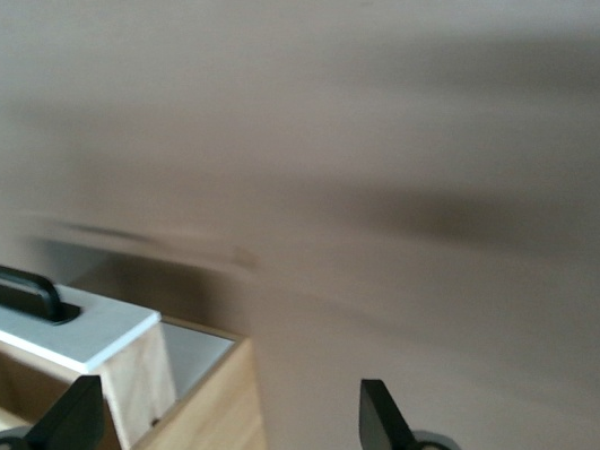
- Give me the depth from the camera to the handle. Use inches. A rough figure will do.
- approximately 15 inches
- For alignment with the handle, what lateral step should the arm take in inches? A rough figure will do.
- left: 7 inches
